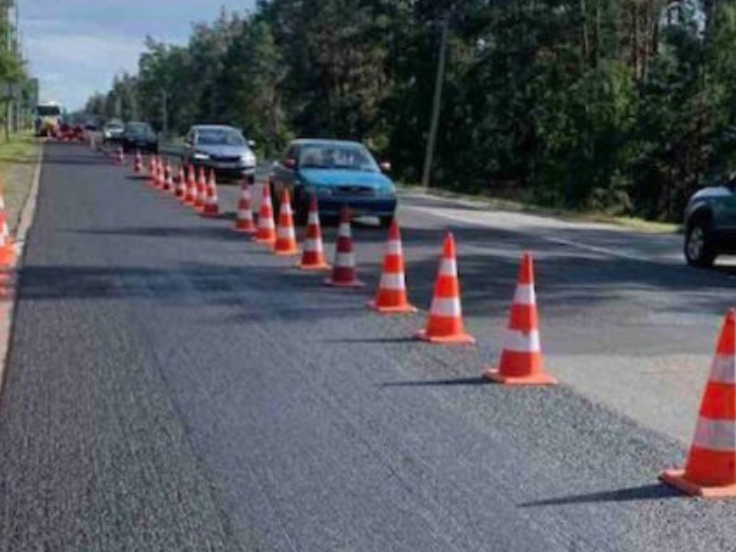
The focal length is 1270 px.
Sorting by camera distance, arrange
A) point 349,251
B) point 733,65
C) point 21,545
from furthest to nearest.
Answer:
1. point 733,65
2. point 349,251
3. point 21,545

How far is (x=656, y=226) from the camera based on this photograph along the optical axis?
30.2m

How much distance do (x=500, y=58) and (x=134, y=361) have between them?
5615cm

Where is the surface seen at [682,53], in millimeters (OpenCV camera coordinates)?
(10974, -7765, 44279)

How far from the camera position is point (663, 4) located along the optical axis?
171ft

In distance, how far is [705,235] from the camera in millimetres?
17704

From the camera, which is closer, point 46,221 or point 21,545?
point 21,545

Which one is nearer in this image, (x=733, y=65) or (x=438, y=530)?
(x=438, y=530)

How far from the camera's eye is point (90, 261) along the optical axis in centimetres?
1569

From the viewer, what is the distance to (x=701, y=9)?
47.9m

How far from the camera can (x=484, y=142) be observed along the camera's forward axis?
65546mm

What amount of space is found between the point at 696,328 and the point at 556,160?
38.6m

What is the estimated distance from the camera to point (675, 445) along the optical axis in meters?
6.96

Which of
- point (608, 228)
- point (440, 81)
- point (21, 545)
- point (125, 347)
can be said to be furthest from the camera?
point (440, 81)

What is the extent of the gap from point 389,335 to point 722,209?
8.40 m

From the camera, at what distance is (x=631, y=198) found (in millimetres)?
47023

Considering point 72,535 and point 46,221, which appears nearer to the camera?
point 72,535

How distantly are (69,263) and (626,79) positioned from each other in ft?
115

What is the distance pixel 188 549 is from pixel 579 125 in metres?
44.6

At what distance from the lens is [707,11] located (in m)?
46.6

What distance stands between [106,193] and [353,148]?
30.7 feet

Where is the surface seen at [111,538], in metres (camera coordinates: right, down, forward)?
(-1.05, 1.08, 5.27)

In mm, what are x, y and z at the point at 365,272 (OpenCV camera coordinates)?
(-29, -41, 15582)
